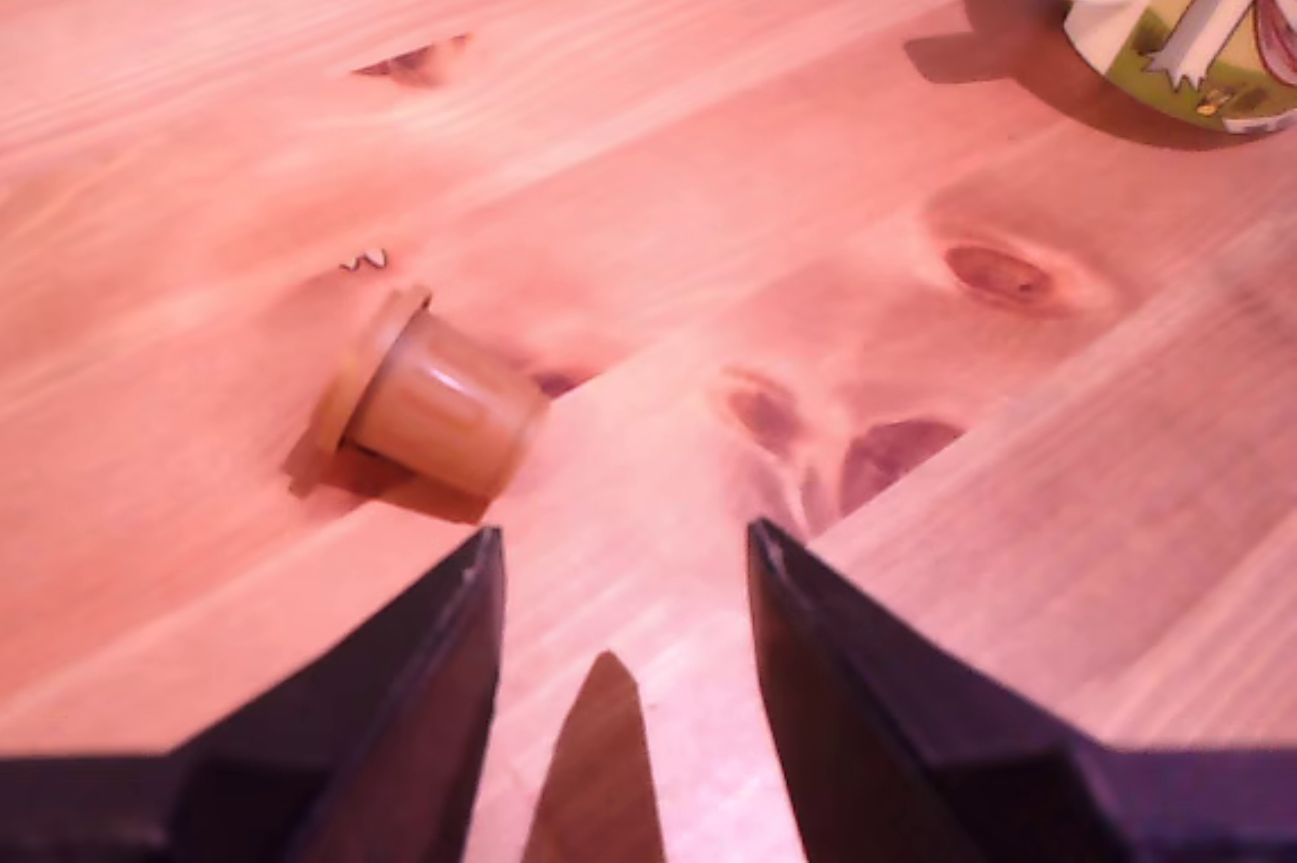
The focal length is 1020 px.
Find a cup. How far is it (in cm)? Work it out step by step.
Pixel: (421, 398)
Opposite edges: (349, 355), (523, 451)
Apparent size = √((523 - 349)² + (451 - 355)²) = 199 px
Real size ≈ 3.1 cm
Depth = focal length · real size / apparent size = 1020 · 3.1 / 199 = 15.9 cm
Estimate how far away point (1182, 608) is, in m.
0.179
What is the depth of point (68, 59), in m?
0.217
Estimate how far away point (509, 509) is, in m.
0.173
